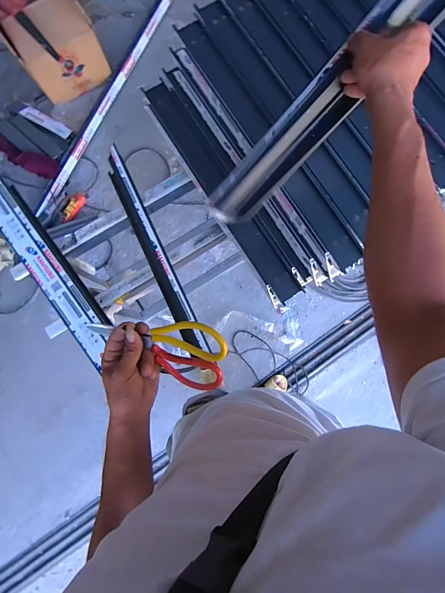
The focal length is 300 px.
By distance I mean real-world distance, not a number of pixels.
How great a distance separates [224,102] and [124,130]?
1352 millimetres

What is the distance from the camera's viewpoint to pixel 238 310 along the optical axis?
1.437m

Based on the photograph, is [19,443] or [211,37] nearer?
[211,37]

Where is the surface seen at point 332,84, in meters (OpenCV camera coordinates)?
(0.154, -0.298, 0.418)

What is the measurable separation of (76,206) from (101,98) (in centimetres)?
61.3

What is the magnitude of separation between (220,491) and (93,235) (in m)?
0.666

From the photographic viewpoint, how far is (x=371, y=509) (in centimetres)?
18.3

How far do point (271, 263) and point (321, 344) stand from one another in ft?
2.944

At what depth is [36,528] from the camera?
132.9 cm

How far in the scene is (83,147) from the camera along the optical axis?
1562 mm

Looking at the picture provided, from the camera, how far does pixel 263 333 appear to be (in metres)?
1.446

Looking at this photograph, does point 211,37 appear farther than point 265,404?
Yes

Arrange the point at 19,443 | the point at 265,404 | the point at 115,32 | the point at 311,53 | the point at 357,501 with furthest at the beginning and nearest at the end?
the point at 115,32, the point at 19,443, the point at 311,53, the point at 265,404, the point at 357,501

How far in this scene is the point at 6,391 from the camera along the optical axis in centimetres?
146.0

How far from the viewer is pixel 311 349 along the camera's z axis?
1425 millimetres

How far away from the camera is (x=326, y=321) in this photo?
1421 millimetres

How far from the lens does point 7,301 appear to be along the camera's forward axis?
4.956ft

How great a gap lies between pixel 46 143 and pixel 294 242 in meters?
1.610

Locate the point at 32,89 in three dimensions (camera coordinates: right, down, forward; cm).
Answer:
(-118.2, -128.8, 186.8)

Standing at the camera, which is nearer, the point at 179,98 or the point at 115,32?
the point at 179,98

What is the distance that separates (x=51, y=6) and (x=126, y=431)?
1787mm

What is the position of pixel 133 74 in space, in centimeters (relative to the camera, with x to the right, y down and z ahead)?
(-48.4, -121.2, 163.5)

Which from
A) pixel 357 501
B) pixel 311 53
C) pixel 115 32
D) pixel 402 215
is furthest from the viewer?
pixel 115 32
